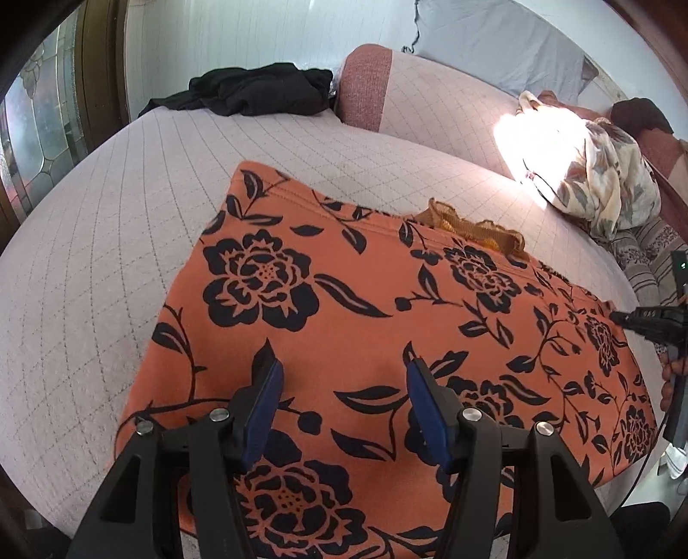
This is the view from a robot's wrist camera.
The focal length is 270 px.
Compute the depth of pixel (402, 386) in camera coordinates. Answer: Estimated at 136 millimetres.
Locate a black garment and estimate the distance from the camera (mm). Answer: (258, 90), 374 millimetres
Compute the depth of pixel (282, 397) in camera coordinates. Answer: Pixel (282, 397) sits about 121 millimetres away.
